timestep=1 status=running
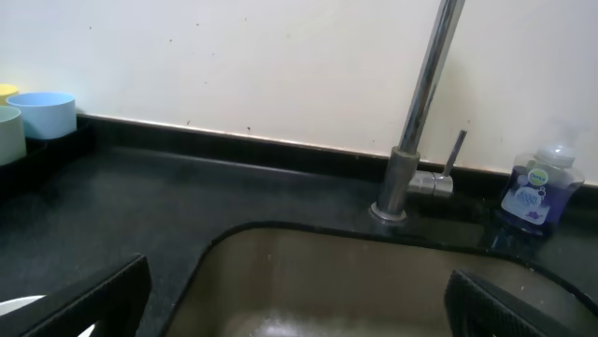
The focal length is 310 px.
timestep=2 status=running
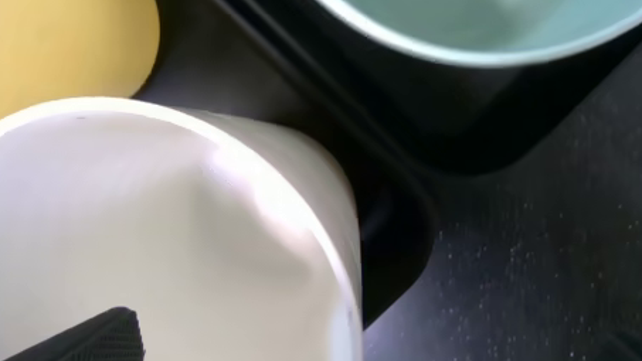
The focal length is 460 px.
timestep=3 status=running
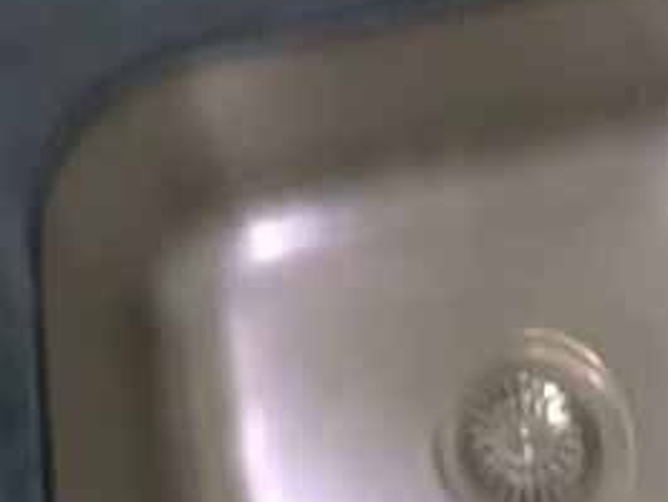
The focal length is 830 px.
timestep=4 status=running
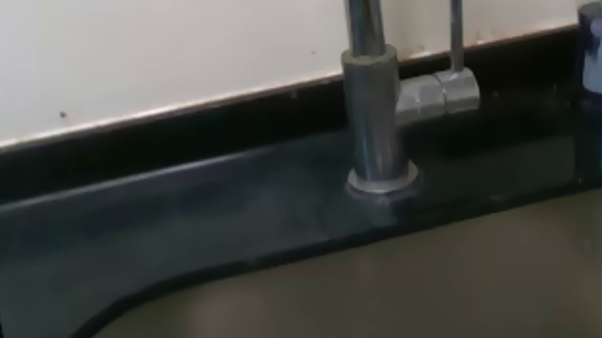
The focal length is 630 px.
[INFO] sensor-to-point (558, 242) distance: 32.9 cm
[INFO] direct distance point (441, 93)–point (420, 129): 6.2 cm
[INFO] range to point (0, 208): 42.6 cm
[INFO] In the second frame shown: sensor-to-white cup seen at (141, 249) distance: 15.2 cm
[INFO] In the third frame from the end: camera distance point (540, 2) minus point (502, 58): 5.9 cm
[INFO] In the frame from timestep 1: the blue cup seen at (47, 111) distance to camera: 39.0 cm
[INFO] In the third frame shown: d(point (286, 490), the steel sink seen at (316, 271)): 8.2 cm
